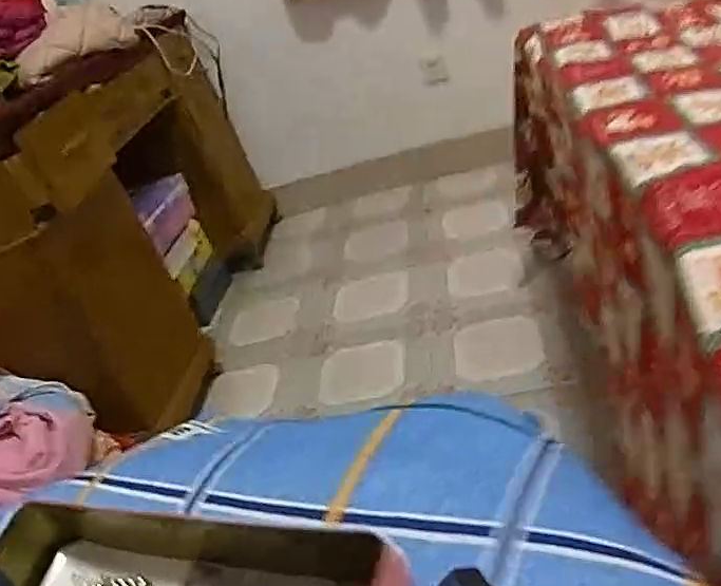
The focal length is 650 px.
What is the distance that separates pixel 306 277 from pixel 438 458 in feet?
5.17

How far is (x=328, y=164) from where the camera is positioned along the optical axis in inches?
86.33

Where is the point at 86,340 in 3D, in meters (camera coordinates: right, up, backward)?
(-0.509, -0.081, -1.129)

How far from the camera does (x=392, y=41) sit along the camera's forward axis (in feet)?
6.36

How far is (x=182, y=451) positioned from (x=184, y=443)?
0.01m

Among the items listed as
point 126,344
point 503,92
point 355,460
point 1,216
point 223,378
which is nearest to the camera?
point 355,460

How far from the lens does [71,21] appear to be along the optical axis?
134.9cm

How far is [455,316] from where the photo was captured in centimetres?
147.5

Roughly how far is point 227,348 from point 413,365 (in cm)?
53.1

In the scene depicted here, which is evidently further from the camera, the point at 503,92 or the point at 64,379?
the point at 503,92

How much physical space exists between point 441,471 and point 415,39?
1.88 meters

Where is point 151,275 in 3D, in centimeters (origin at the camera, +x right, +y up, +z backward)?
(-44.1, 4.4, -133.3)

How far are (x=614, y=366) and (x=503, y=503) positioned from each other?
595 millimetres

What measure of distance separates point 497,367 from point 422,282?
1.355 feet

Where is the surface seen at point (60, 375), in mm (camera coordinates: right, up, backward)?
(-595, -155, -1186)

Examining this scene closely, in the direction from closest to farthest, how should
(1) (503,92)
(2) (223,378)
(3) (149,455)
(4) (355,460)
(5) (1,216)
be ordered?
(4) (355,460), (3) (149,455), (5) (1,216), (2) (223,378), (1) (503,92)

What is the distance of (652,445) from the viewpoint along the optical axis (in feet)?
1.90

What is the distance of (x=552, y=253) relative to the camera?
154.9cm

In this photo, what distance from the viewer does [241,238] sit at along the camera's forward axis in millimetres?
1941

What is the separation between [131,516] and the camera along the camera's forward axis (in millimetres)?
257

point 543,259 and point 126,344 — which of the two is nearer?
point 126,344

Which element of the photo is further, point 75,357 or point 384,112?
point 384,112

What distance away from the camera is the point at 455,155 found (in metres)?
2.12
